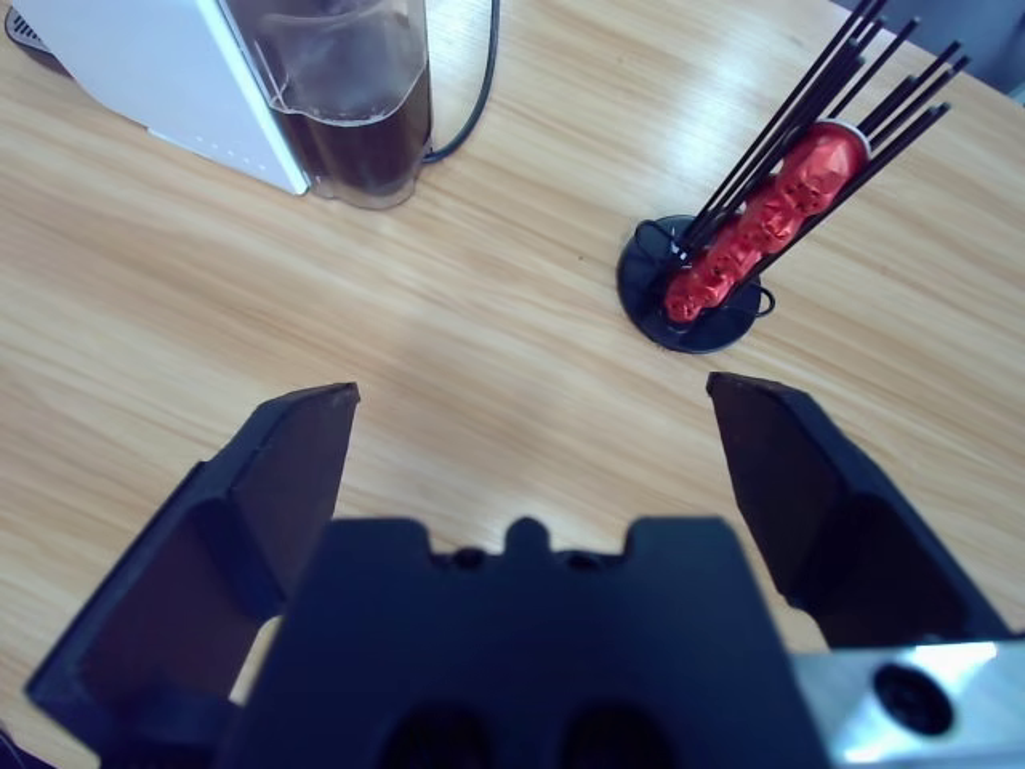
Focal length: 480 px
Physically, the red pod at (827,159) is about 14.8 cm in length.
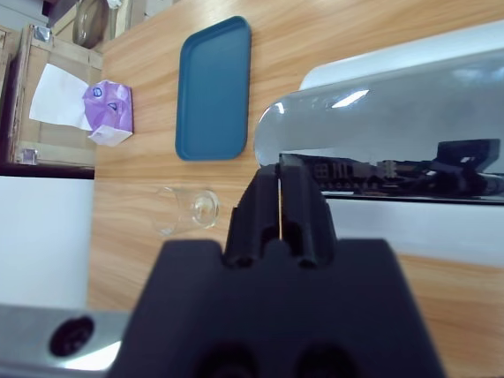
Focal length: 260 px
Physically, the purple tissue pack is about 14.9 cm in length.
